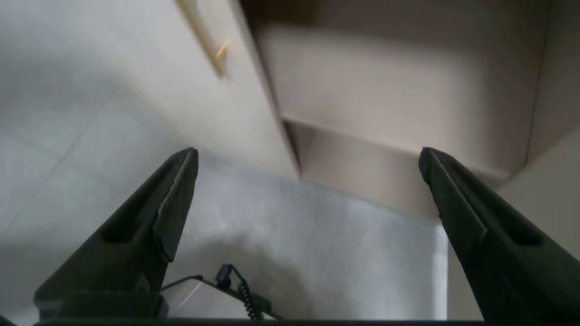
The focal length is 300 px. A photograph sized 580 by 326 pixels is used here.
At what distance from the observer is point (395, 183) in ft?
2.432

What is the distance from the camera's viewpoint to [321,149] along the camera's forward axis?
2.676 ft

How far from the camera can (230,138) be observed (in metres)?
0.717

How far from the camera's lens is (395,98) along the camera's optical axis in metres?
0.528

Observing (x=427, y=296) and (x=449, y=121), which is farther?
(x=427, y=296)

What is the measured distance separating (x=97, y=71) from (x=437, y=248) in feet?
3.000

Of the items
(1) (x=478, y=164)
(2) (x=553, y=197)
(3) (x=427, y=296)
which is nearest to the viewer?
(2) (x=553, y=197)

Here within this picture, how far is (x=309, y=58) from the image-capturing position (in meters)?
0.600

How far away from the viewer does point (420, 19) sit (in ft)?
1.957

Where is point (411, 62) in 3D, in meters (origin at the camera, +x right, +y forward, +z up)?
(0.228, 0.554, 0.182)

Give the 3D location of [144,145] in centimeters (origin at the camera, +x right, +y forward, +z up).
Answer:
(-40.5, 83.5, 4.4)

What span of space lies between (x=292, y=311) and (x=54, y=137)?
68.5 centimetres

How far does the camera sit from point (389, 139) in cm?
49.7

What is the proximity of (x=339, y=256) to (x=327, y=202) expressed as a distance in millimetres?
158

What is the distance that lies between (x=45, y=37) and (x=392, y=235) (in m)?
0.887

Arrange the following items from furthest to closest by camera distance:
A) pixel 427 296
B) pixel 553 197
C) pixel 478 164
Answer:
1. pixel 427 296
2. pixel 478 164
3. pixel 553 197

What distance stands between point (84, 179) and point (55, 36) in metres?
0.321

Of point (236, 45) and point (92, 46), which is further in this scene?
point (92, 46)

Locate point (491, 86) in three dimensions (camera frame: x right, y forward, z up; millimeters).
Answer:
(343, 505, 126)

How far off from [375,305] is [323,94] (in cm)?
54.4

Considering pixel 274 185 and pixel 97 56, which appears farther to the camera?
pixel 274 185

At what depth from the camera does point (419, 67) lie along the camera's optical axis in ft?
1.793

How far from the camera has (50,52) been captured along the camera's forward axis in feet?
1.850
